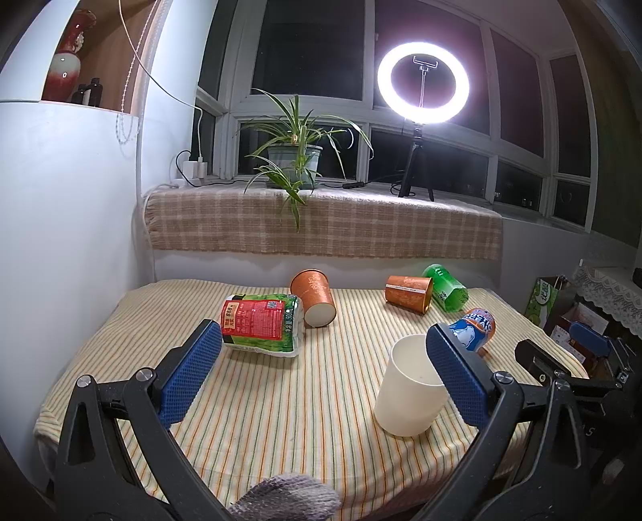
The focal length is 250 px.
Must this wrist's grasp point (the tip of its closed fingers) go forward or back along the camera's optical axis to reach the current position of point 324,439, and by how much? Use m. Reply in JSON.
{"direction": "forward", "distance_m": 0.066}

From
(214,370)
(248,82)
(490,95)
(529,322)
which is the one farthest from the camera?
(490,95)

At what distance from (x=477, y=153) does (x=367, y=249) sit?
51.75 inches

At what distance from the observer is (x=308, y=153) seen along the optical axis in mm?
600

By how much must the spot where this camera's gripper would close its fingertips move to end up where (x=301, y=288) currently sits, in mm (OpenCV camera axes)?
(-34, 24, 278)

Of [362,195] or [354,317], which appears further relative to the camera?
[362,195]

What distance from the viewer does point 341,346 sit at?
0.350 m

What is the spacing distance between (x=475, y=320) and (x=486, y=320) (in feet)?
0.080

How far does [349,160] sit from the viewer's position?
1.259 meters

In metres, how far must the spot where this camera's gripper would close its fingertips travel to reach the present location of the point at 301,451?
0.165

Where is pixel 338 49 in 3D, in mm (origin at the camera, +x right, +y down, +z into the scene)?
(93, -1128, 1017)

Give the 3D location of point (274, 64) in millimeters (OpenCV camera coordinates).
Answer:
(-253, -1020, 1029)

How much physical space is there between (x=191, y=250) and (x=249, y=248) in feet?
0.472

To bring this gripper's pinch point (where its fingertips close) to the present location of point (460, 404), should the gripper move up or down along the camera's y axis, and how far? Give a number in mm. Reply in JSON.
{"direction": "down", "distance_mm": 21}

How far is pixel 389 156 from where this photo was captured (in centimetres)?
126.6

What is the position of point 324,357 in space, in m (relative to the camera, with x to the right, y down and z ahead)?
(0.003, 0.145, 0.323)

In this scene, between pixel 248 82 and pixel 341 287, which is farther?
pixel 248 82

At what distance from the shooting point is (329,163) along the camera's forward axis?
1281mm

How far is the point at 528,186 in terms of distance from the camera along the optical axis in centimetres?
134.2

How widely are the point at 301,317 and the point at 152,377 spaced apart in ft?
0.936

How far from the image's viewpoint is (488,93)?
1.125m

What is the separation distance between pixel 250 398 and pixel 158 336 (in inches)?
7.41

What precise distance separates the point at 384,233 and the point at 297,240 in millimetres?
193

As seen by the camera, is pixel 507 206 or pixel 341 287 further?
pixel 507 206

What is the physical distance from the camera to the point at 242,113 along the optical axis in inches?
42.36

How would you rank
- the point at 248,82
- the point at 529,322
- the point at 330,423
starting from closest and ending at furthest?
1. the point at 330,423
2. the point at 529,322
3. the point at 248,82

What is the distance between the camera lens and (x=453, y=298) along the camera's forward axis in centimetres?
43.8
